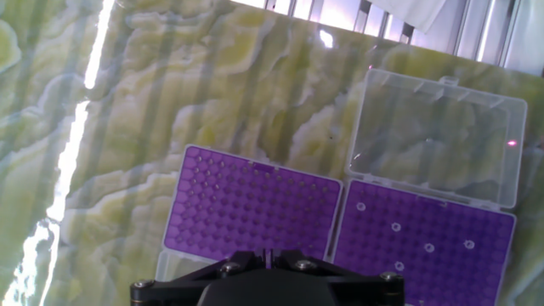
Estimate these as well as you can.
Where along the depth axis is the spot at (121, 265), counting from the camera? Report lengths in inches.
13 inches
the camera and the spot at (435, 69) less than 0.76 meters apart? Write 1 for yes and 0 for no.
1
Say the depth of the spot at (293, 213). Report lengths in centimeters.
29 centimeters
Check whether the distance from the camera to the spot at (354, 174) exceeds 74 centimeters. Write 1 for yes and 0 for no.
0
